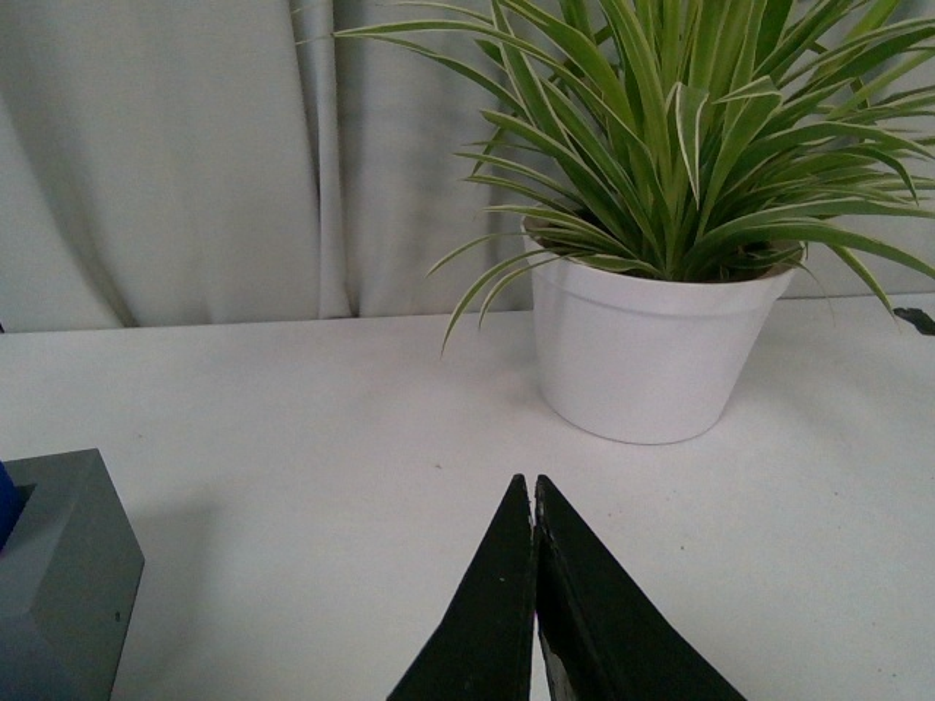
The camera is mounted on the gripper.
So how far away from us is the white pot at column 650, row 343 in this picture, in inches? approx. 13.5in
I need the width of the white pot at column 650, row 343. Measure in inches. approx. 5.4in
